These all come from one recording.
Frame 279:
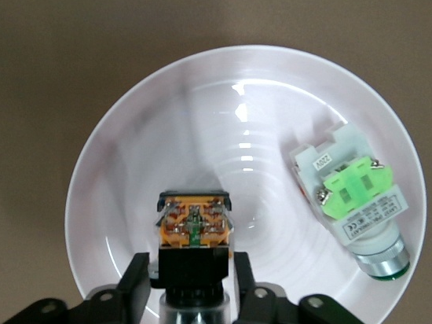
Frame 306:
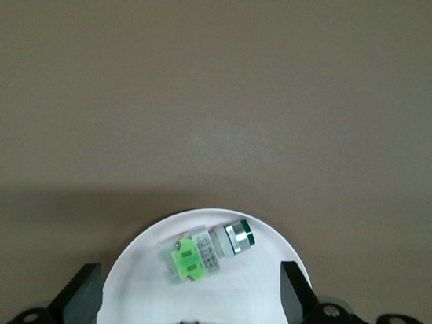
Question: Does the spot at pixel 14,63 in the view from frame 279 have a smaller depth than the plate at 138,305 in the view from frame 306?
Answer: Yep

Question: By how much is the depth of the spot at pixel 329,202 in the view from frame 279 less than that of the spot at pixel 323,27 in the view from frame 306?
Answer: 6.1 inches

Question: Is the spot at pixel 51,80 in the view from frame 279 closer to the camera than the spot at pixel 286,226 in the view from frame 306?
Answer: Yep

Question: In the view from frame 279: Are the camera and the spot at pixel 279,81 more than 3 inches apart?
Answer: Yep

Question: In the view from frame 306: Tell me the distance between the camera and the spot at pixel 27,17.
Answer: 10.3 inches

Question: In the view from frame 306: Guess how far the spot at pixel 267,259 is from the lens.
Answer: 10.9 inches

